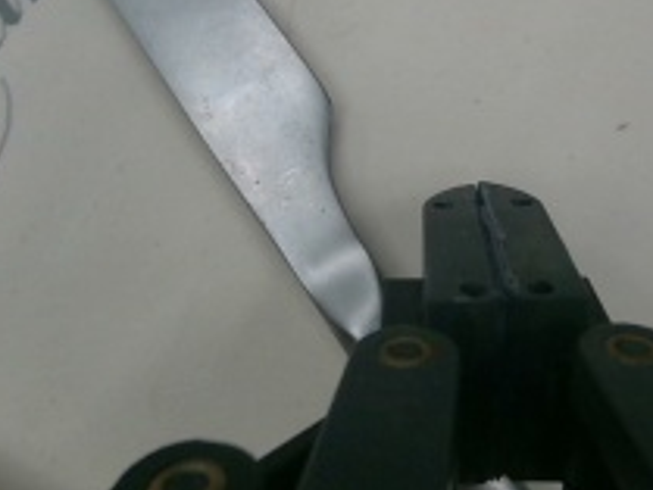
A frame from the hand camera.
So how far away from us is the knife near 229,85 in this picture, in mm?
118 mm
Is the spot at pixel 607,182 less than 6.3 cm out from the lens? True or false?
false
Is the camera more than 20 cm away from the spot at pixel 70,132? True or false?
false
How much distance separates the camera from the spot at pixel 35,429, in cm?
11 cm
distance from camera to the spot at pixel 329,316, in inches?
4 in
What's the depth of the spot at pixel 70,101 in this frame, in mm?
120 mm
